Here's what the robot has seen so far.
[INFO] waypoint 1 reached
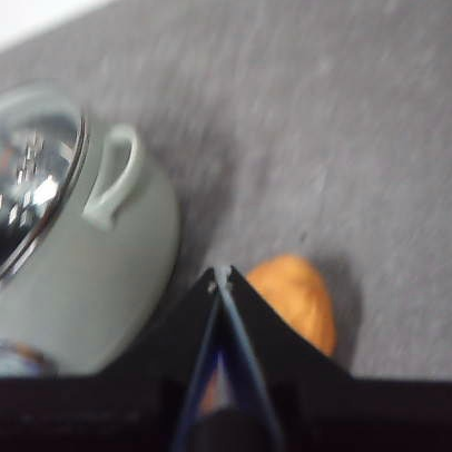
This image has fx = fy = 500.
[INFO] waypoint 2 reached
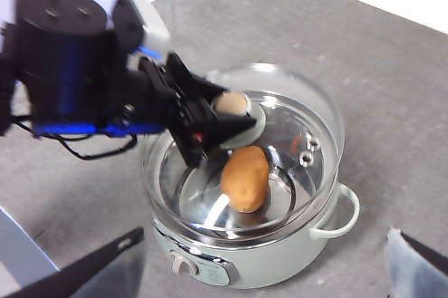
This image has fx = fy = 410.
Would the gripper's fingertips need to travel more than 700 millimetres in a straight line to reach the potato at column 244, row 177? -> No.
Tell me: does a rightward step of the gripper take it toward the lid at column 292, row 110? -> Yes.
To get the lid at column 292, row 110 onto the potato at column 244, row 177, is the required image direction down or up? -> Down.
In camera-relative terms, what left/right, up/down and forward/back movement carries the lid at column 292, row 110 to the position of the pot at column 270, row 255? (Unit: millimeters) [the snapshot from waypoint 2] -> Left by 29 millimetres, down by 169 millimetres, back by 77 millimetres.
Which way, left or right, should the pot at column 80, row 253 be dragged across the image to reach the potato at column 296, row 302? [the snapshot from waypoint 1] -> Right.
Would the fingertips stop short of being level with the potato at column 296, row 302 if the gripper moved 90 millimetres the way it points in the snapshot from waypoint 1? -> Yes.
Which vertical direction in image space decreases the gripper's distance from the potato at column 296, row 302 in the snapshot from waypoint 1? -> Down.
